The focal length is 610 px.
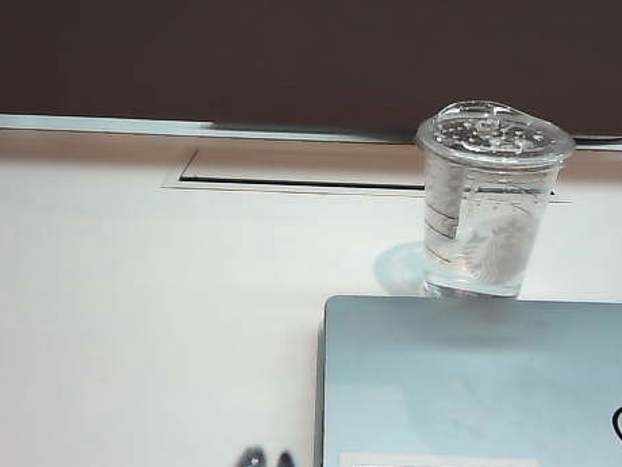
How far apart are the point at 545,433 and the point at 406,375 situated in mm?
74

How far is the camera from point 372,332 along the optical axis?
14.40 inches

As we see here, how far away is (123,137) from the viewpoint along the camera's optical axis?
72.3 cm

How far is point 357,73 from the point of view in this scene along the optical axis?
2.193 feet

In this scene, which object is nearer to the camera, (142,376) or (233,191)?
(142,376)

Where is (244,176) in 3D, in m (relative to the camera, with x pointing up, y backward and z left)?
(0.058, -0.625, 0.068)

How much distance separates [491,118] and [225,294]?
0.215 metres

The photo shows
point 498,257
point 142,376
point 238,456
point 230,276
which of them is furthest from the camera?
point 230,276

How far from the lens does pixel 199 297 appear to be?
1.402ft

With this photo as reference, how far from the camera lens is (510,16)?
24.91 inches

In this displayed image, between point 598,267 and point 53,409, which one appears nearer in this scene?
point 53,409

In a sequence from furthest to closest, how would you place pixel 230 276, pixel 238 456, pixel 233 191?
pixel 233 191 → pixel 230 276 → pixel 238 456

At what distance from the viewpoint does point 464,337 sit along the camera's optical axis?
0.362m

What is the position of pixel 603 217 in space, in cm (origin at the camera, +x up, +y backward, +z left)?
(1.5, -55.7, -26.8)

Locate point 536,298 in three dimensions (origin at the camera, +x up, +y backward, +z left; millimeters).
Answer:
(-46, -435, -161)

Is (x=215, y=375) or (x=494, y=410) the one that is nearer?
(x=494, y=410)

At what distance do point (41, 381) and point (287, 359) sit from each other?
0.138 metres

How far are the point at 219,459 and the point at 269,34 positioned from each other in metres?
0.472

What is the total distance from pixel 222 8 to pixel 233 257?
299 millimetres

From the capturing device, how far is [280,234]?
0.513 m

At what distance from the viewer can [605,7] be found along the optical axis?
0.625m

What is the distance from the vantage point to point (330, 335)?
0.362m

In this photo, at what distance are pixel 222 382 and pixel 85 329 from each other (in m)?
0.103
